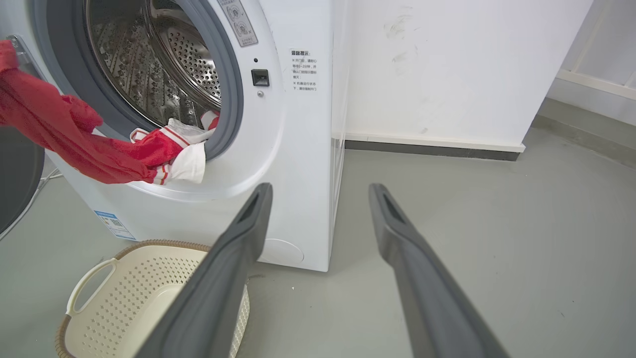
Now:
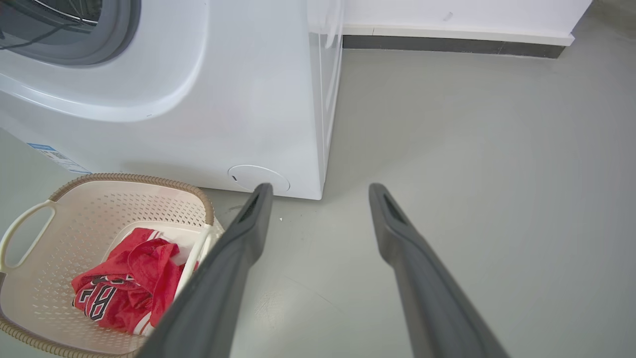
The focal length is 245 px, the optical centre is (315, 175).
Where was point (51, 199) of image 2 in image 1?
[116, 257]
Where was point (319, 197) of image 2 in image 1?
[326, 269]
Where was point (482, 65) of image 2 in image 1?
[455, 166]
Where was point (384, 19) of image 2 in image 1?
[376, 131]
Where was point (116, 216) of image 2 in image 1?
[155, 277]
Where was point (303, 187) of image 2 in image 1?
[314, 258]
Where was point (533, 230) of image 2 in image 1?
[506, 303]
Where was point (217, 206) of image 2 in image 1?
hidden
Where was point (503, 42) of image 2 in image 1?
[469, 149]
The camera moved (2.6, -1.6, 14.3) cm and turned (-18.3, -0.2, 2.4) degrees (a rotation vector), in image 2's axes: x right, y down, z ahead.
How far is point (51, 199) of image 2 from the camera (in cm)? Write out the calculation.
Same point in image 1: (116, 257)
Lens distortion: too large to triangulate
Estimated depth ≈ 38.0 cm
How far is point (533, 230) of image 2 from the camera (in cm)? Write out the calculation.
Same point in image 1: (506, 303)
Lens distortion: too large to triangulate
Estimated depth ≈ 46.4 cm
